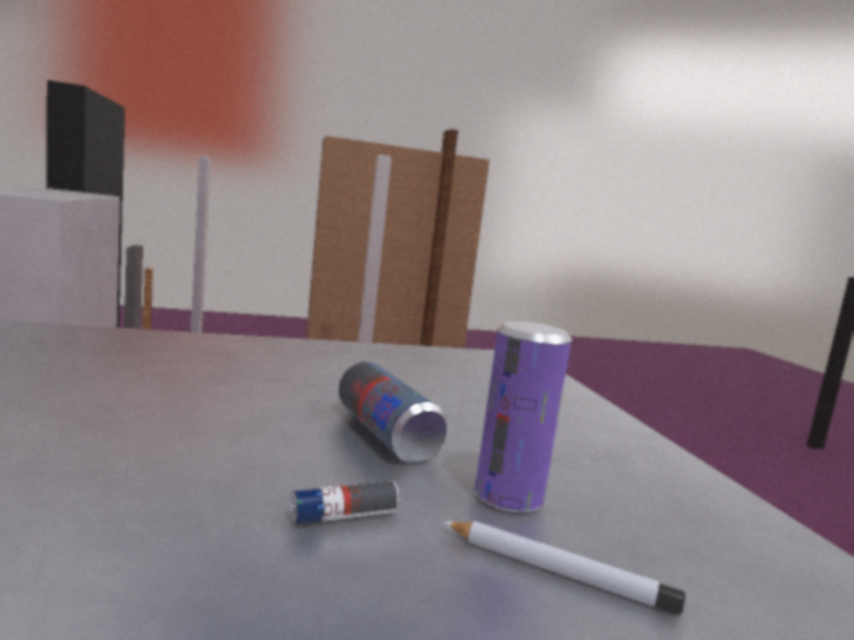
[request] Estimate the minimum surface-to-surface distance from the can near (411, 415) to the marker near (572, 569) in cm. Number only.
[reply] 10
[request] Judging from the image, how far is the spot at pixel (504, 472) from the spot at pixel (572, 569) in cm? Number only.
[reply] 9
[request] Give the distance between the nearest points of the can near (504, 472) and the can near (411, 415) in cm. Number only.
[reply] 5
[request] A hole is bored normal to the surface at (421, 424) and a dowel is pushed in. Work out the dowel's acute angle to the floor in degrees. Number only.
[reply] 0
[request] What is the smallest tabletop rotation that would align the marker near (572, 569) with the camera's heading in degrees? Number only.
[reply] 67
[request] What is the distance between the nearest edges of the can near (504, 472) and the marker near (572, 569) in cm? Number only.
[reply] 4
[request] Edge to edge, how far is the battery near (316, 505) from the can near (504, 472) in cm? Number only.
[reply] 7
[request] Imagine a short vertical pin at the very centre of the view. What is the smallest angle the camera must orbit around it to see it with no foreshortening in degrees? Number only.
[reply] 10
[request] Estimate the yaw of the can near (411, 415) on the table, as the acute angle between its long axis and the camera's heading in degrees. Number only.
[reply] 30
